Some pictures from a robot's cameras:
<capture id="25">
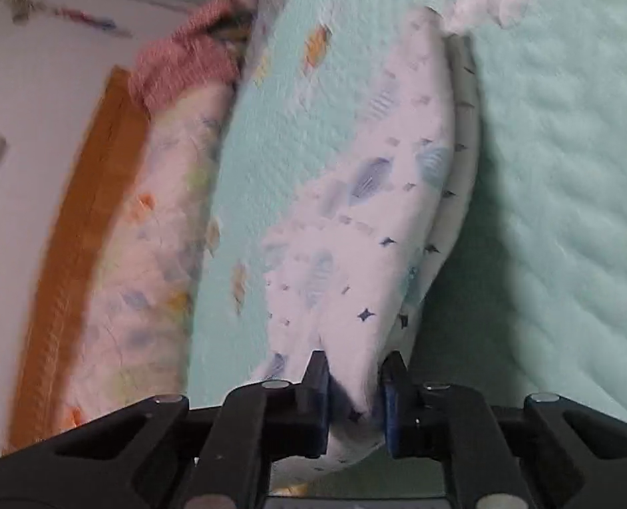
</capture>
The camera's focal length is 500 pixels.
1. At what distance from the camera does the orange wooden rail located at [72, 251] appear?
The camera is 5.5 feet from the orange wooden rail located at [72, 251].
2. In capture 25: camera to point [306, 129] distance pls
That's 1.7 feet.
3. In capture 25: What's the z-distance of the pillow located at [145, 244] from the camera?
Approximately 3.8 feet.
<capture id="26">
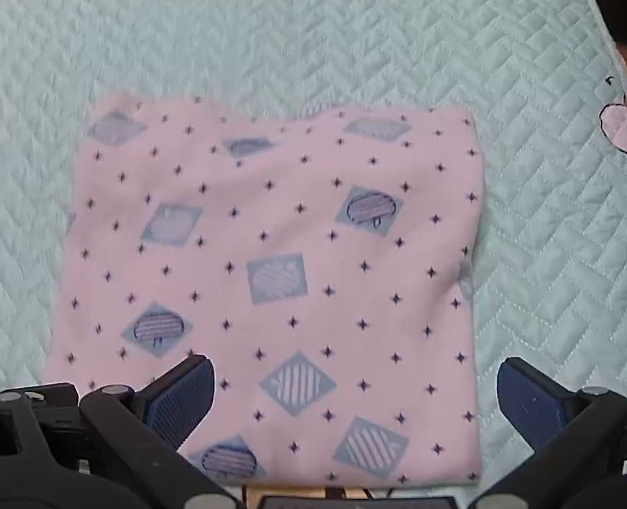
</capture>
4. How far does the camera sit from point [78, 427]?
Around 0.3 feet.
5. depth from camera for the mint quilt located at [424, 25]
Close to 1.0 feet.
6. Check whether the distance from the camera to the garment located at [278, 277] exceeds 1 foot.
no
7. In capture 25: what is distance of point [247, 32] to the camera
Its depth is about 5.1 feet.
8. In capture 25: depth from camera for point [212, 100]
Its depth is about 4.6 feet.
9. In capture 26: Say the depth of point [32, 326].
The camera is 0.8 feet from point [32, 326].
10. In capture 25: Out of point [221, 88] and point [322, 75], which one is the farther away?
Point [221, 88], it's more distant.
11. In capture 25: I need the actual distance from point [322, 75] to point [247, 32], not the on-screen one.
approx 4.0 feet
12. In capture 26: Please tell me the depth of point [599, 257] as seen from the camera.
Maybe 0.8 feet.
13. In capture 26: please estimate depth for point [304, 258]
Roughly 0.8 feet.
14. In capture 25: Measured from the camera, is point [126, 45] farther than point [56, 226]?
yes
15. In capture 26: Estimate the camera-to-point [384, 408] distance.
About 0.7 feet.
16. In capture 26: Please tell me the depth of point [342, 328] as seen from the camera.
It's 0.8 feet away.
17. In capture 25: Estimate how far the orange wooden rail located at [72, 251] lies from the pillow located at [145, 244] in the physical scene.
I get 2.2 feet.
